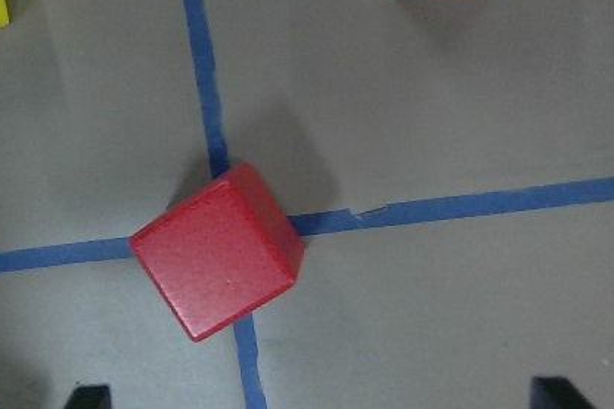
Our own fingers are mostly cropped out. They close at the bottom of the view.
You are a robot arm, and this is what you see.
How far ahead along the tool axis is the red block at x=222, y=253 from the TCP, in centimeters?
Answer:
10.3 centimeters along the approach axis.
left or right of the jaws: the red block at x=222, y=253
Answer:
From what I can see, left.
